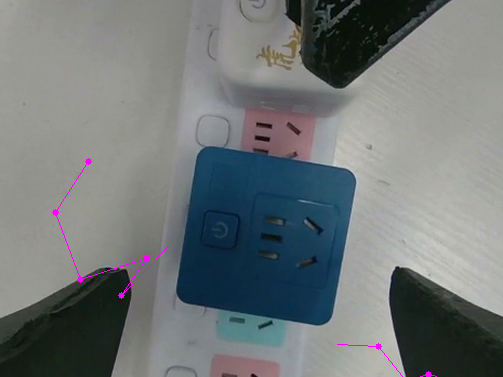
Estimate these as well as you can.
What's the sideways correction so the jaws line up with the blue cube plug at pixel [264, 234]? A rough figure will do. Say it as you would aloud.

right two millimetres

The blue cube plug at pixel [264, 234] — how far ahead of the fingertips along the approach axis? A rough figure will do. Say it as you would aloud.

twenty-three millimetres

